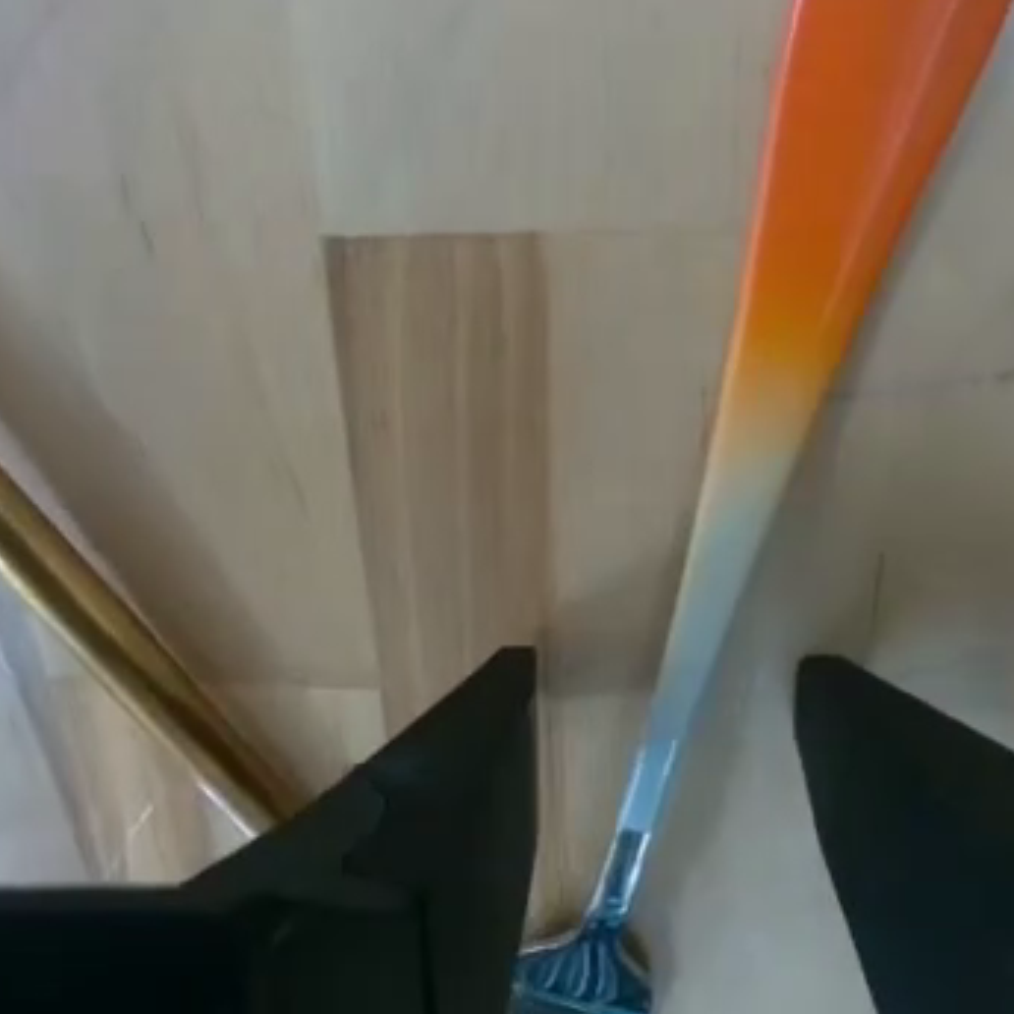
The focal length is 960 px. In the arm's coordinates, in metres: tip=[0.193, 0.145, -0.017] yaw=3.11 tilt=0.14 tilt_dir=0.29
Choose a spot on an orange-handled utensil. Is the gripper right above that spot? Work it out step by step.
Orange-handled utensil: at (891, 42)
Going straight down, the gripper lands at: (676, 692)
Offset right in the image ≈ 0.016 m
Offset up in the image ≈ 0.067 m
Image right, in the arm's axes = (cos(yaw), sin(yaw)) = (cos(3.11), sin(3.11)) = (-1.000, 0.032)
Image up, in the arm's axes = (-sin(yaw), cos(yaw)) = (-0.032, -1.000)
Move = offset right × image right + offset up × image up = 0.016 × (-1.000, 0.032) + 0.067 × (-0.032, -1.000) = (-0.018, -0.066) m
Goal = tip + move = (0.193, 0.145) + (-0.018, -0.066) = (0.175, 0.079) m
Distance to move = √((-0.018)² + (-0.066)²) = 0.068 m
Lined up (within 0.02 m)? 0.068 ≥ 0.02, so no
